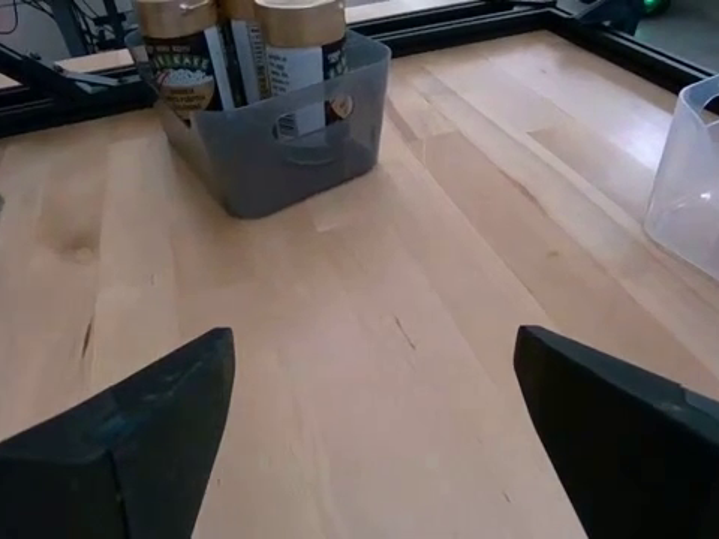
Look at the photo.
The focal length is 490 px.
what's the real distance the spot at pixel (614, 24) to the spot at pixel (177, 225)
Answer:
Around 0.478 m, point to point.
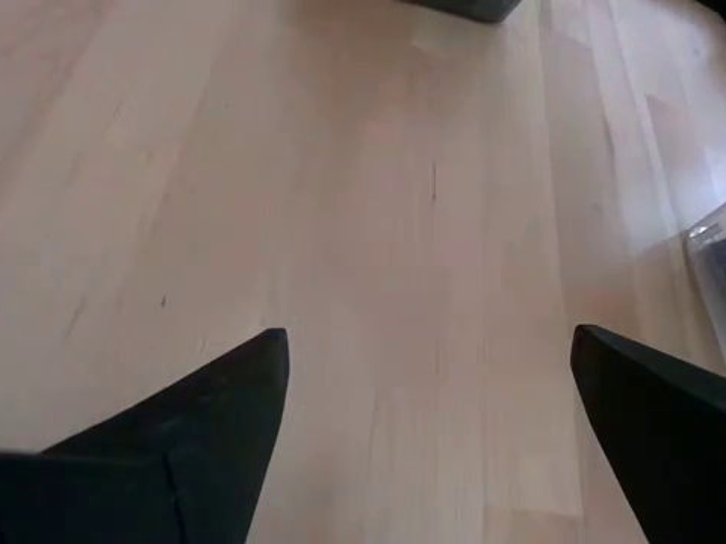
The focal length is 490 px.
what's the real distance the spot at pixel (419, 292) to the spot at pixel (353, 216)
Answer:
Around 0.044 m, point to point.
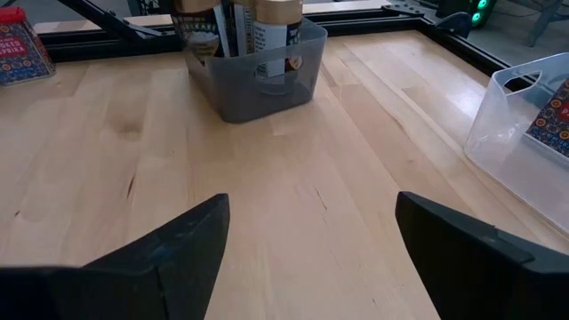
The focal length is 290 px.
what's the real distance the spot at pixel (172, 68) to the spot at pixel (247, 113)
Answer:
Around 0.180 m, point to point.
